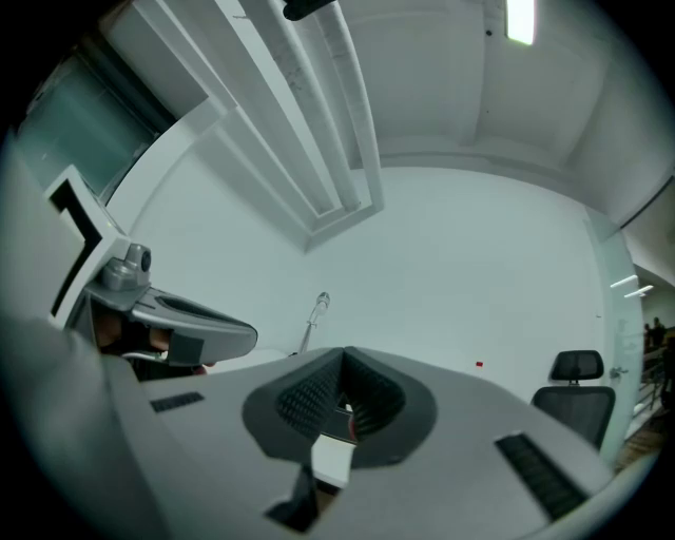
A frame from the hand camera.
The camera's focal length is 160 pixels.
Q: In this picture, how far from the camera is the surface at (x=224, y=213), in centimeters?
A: Somewhere near 60.5cm.
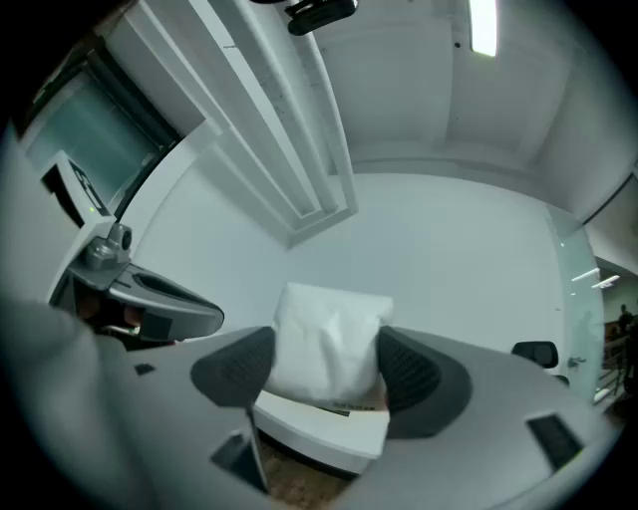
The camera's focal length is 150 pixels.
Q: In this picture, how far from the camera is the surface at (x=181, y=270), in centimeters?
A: Somewhere near 55.2cm.
